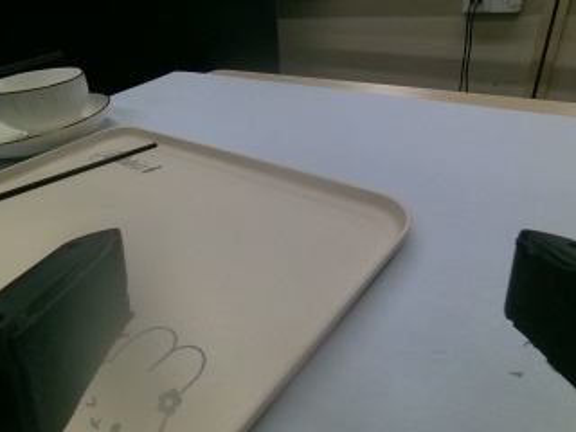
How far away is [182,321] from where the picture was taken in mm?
209

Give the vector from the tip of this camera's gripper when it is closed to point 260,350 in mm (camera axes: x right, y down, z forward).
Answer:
(-20, 57, 78)

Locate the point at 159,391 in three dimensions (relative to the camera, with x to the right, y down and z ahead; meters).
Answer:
(-0.059, 0.080, 0.176)

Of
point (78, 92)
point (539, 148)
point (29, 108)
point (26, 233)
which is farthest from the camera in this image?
point (78, 92)

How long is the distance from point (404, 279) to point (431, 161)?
5.89 inches

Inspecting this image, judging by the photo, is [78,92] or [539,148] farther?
[78,92]

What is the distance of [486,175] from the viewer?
0.308 meters

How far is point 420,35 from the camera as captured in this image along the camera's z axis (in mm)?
1440

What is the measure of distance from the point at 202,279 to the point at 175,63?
0.926 metres

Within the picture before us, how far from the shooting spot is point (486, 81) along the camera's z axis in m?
1.407

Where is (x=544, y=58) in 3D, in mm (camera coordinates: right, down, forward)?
(837, -514, 1285)

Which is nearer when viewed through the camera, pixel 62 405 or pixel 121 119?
pixel 62 405

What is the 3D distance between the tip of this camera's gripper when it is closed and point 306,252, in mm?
134

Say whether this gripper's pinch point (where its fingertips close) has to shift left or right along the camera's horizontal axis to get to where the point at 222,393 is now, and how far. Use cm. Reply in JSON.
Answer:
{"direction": "left", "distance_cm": 3.6}

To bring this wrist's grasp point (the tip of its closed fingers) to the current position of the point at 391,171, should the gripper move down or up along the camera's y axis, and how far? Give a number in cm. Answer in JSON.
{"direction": "up", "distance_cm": 4.5}

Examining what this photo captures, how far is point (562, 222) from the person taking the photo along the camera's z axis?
252 millimetres

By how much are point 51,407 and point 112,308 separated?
2.3 cm

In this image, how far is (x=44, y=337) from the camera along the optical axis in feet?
0.202

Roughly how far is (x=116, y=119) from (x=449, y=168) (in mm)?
412

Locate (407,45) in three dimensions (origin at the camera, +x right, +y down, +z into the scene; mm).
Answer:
(452, -643, 1483)

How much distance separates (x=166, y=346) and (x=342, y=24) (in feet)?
5.409

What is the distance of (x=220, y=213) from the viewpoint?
293 mm

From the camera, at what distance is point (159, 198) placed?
0.321m

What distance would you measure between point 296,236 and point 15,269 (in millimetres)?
193

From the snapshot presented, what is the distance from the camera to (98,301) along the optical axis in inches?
3.01

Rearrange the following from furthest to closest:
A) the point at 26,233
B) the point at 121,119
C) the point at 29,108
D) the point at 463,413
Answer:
the point at 121,119 → the point at 29,108 → the point at 26,233 → the point at 463,413

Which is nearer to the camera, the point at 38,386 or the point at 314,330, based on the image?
the point at 38,386
